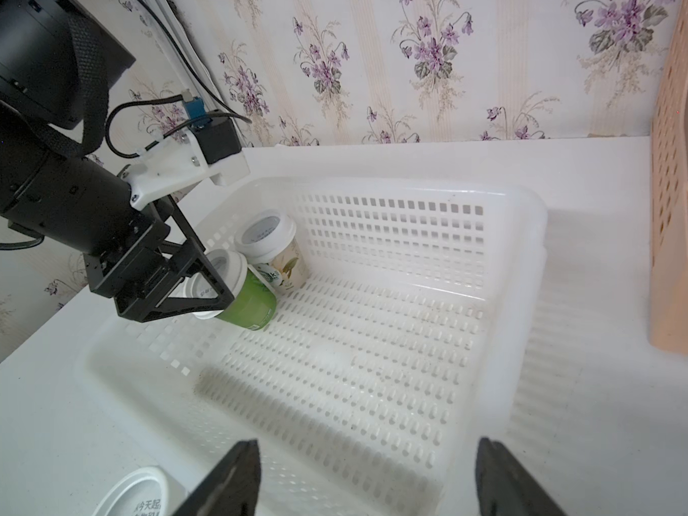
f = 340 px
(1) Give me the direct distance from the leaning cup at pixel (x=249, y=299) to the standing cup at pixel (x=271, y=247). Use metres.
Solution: approximately 0.059 metres
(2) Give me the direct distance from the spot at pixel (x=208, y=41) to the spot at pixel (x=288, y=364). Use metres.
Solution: approximately 0.688 metres
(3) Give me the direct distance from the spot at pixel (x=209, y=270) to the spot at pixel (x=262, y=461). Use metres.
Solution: approximately 0.160 metres
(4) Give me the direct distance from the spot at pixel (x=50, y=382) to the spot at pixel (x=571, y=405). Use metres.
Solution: approximately 0.624 metres
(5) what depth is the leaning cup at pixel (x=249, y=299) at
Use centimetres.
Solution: approximately 36.3 centimetres
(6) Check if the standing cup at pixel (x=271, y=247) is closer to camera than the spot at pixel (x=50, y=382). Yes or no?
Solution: yes
